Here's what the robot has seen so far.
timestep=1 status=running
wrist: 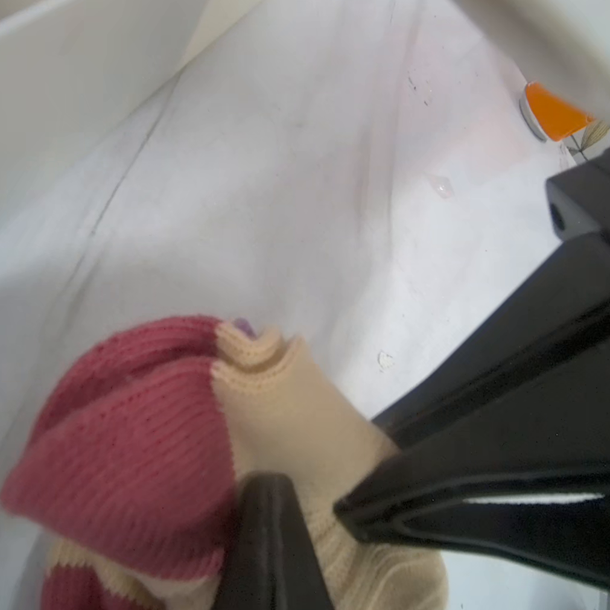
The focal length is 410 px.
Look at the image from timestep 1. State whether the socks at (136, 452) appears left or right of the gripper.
left
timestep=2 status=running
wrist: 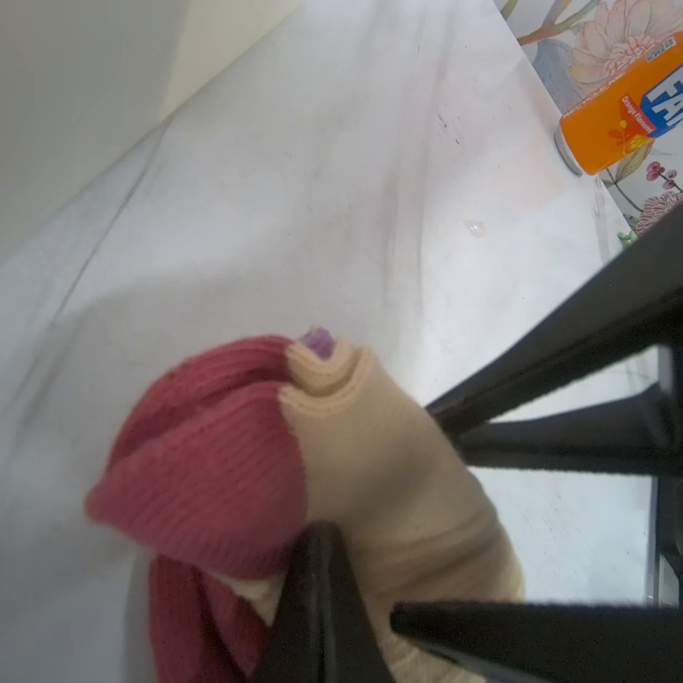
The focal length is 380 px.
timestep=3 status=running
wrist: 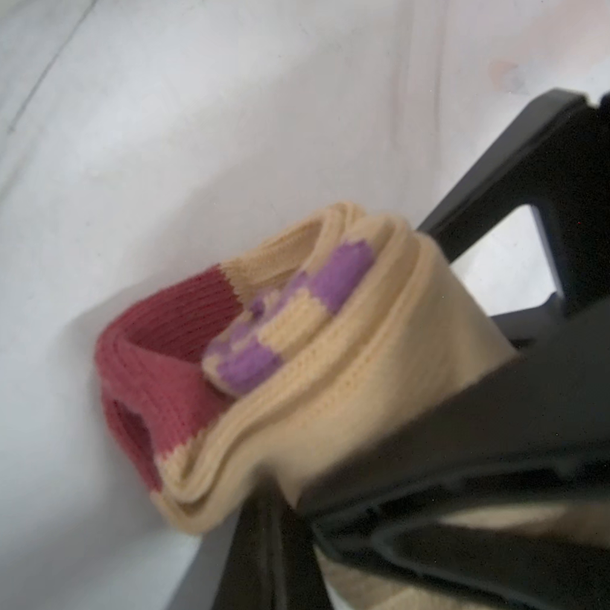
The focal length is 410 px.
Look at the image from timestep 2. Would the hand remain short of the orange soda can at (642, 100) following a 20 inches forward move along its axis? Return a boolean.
false
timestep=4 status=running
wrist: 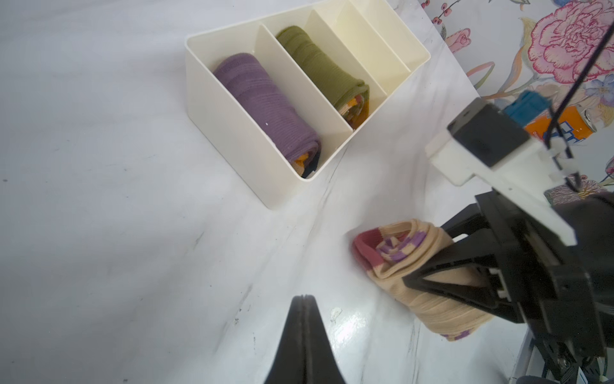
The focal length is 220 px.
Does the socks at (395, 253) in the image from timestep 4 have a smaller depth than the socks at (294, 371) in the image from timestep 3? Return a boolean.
false
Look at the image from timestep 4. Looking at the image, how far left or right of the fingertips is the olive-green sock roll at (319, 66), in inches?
right by 0.6
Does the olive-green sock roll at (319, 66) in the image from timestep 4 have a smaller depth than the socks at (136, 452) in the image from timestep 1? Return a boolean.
false
